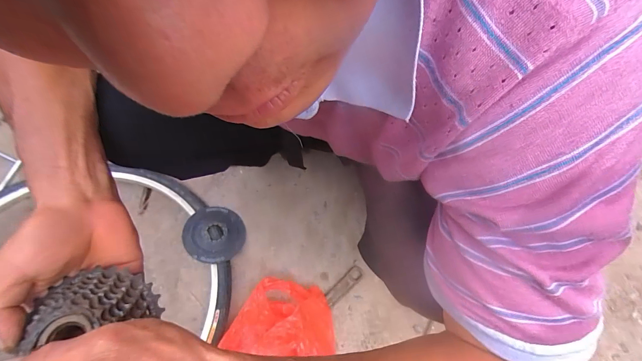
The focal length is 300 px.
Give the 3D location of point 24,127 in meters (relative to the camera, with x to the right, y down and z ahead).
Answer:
(-0.281, -0.050, 0.287)

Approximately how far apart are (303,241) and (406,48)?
58.0 centimetres

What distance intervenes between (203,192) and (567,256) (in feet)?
2.282

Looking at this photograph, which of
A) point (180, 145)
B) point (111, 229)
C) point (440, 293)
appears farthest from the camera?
point (180, 145)

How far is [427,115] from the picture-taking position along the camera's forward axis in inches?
7.40

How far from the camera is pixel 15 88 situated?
11.54 inches

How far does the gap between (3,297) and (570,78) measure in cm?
37.9

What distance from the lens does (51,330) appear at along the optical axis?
21.9 centimetres

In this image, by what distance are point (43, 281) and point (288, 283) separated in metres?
0.446

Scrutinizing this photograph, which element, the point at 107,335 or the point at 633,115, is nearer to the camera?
the point at 633,115

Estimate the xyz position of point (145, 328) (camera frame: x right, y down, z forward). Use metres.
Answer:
(-0.104, 0.088, 0.180)

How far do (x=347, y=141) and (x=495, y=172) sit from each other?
0.144 meters

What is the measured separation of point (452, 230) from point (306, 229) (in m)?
0.518

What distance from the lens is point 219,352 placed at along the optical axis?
188 mm

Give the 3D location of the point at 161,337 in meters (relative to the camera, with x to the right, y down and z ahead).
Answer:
(-0.094, 0.093, 0.179)

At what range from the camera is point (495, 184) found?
0.568 ft

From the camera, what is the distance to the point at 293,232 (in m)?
0.707

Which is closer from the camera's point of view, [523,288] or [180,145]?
[523,288]

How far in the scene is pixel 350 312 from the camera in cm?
64.8

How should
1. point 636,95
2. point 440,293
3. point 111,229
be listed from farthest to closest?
point 111,229, point 440,293, point 636,95

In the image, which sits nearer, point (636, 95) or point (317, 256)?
point (636, 95)

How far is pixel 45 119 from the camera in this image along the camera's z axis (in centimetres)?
29.1

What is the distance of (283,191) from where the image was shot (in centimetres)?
73.3
